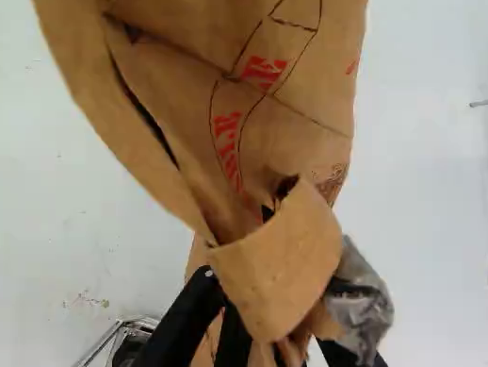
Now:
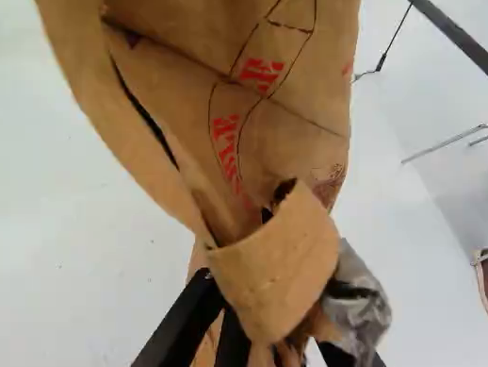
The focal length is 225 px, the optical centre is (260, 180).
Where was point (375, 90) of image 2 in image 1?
out of view
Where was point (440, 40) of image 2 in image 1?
out of view
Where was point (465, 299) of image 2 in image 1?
[475, 266]
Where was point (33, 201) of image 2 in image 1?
[21, 78]
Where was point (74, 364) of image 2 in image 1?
[80, 255]
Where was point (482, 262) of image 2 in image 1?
out of view
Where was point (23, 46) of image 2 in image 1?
out of view
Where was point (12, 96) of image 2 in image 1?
out of view
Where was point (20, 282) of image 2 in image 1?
[17, 169]
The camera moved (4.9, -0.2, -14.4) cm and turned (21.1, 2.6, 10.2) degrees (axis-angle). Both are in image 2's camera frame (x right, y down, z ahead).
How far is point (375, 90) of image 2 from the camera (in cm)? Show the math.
In image 1: out of view, so can't triangulate
Depth: about 145.4 cm
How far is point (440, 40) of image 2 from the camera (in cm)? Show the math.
In image 1: out of view, so can't triangulate
Depth: about 187.1 cm
